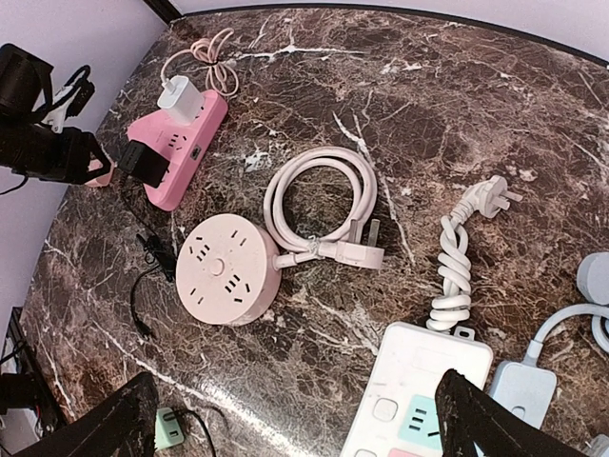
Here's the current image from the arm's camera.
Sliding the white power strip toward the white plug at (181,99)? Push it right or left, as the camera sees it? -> Left.
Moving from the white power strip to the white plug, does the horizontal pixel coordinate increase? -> No.
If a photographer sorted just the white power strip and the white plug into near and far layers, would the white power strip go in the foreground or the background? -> The foreground.
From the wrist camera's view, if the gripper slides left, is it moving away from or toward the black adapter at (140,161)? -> Toward.
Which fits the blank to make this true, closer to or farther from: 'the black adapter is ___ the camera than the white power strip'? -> Farther from.
